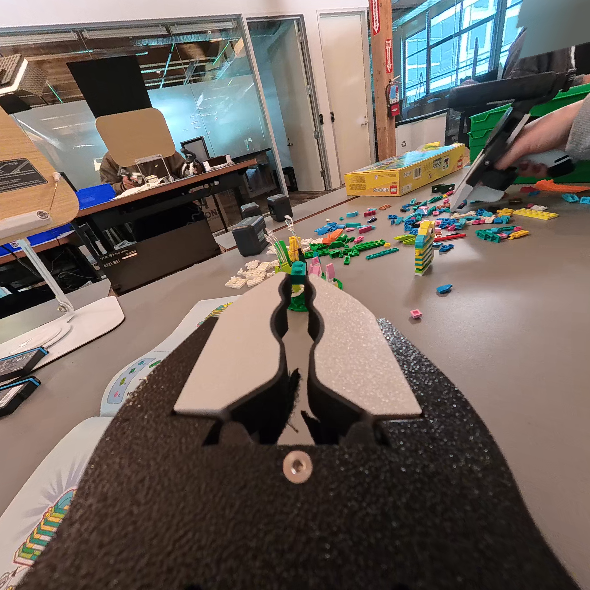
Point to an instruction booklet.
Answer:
(137, 376)

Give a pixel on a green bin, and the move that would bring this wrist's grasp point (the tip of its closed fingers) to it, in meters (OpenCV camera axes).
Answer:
(484, 124), offset (0.358, -0.314, 0.326)

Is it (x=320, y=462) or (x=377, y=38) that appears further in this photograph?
(x=377, y=38)

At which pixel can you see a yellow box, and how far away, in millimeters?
(405, 174), 587 millimeters

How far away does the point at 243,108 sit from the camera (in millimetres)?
3596

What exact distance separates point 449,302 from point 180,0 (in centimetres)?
448.3

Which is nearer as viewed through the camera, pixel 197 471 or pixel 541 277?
pixel 197 471

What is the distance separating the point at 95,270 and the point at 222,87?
3164 millimetres

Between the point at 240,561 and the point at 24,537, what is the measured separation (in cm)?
21.2

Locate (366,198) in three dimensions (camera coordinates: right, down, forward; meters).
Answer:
(0.193, -0.258, 0.664)

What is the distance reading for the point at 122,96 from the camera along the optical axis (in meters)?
1.245

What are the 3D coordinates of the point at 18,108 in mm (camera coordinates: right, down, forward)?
(-1235, -836, 1106)

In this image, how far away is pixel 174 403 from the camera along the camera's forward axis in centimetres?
6.5

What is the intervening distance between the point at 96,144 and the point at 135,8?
4.826 feet

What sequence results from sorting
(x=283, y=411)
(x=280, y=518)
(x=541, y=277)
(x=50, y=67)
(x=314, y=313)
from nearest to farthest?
(x=280, y=518) < (x=314, y=313) < (x=283, y=411) < (x=541, y=277) < (x=50, y=67)

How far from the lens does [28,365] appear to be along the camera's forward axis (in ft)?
1.025

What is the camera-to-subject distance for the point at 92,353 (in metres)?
0.324

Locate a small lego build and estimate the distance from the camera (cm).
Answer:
(298, 271), 13.6 cm

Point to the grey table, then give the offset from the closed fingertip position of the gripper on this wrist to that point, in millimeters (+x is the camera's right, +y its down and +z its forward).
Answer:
(478, 367), offset (132, 62, 34)

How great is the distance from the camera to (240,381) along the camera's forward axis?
71mm

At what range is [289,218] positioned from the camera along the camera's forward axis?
633 mm

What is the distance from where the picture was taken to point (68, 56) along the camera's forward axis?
105.27 inches
